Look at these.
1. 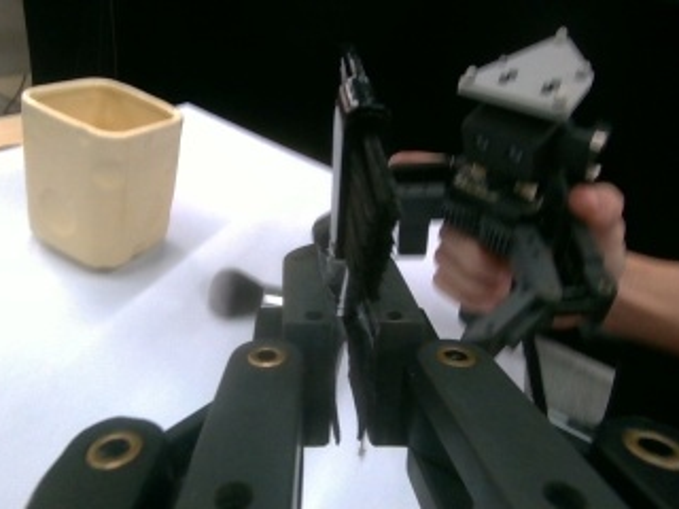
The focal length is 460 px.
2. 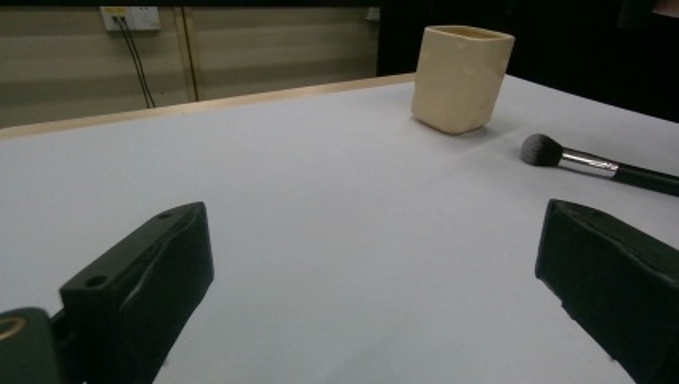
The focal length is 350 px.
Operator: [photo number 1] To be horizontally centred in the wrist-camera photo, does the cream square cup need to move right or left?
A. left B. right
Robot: B
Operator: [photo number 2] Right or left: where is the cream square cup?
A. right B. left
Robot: A
